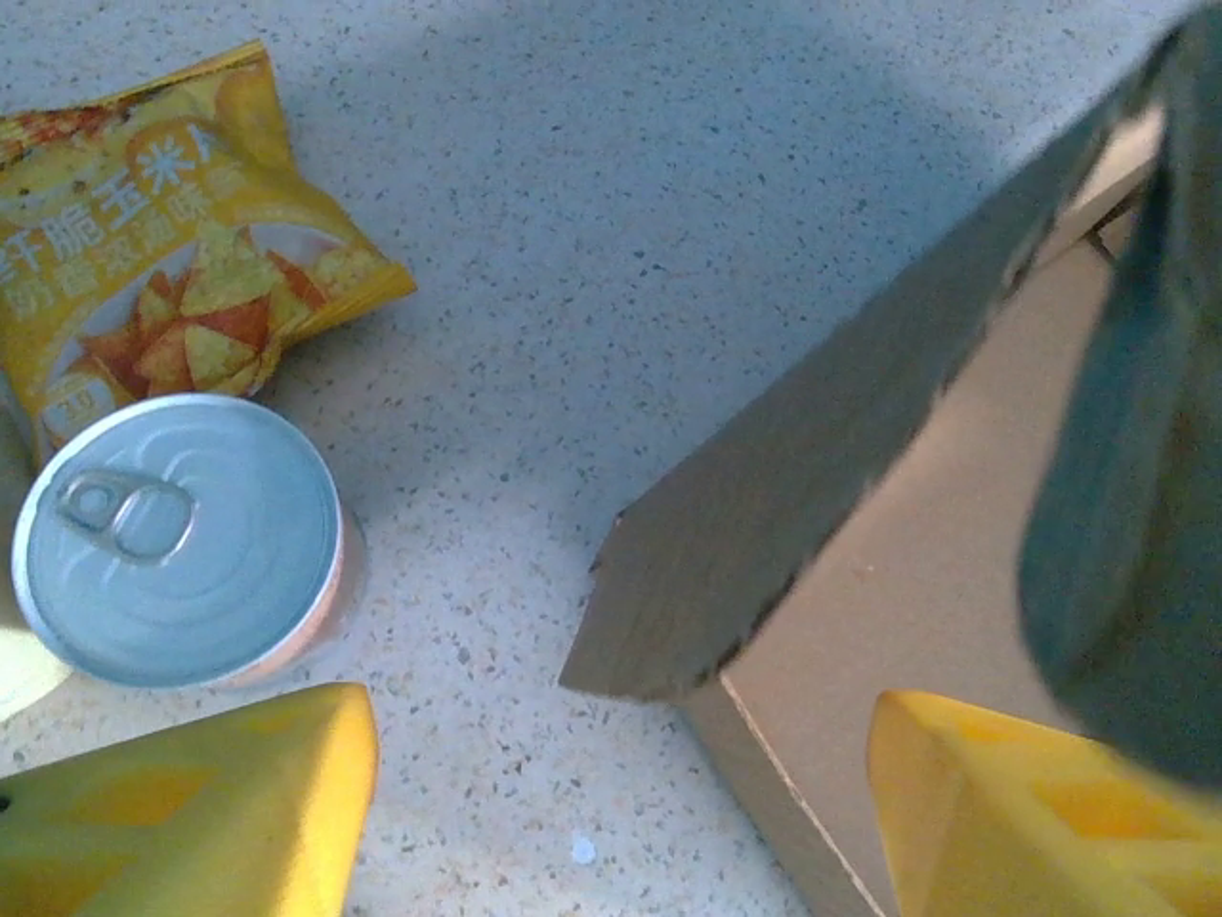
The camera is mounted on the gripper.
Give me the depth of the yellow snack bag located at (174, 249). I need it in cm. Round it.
24 centimetres
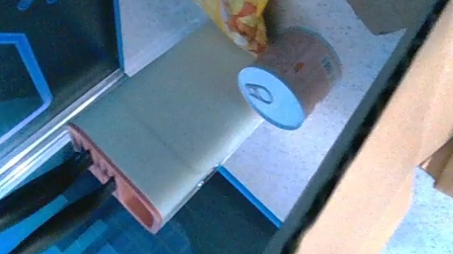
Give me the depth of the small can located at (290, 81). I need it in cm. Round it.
39 centimetres
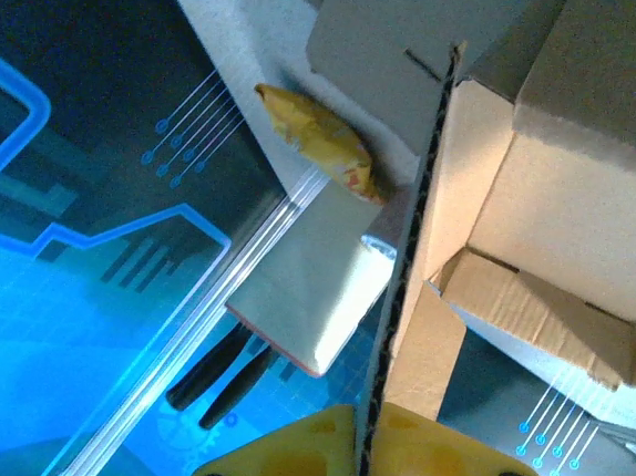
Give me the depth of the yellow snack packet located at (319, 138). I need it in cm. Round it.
37 centimetres
